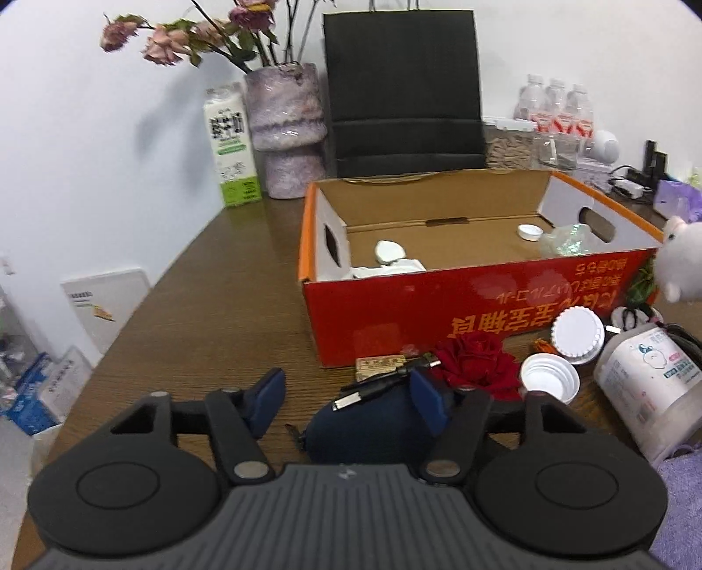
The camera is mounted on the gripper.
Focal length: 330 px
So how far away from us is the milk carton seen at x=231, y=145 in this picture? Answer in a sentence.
The camera is separated from the milk carton seen at x=231, y=145 by 52.1 centimetres.
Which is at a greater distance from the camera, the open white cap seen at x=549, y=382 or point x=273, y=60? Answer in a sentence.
Between the open white cap seen at x=549, y=382 and point x=273, y=60, the one lying at greater depth is point x=273, y=60.
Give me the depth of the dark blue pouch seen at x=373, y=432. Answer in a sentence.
The dark blue pouch seen at x=373, y=432 has a depth from the camera of 14.7 centimetres.
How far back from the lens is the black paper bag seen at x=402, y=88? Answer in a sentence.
In this image, the depth of the black paper bag seen at x=402, y=88 is roughly 45.4 centimetres.
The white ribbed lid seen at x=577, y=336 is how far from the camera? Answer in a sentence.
The camera's distance to the white ribbed lid seen at x=577, y=336 comes out to 18.3 centimetres.
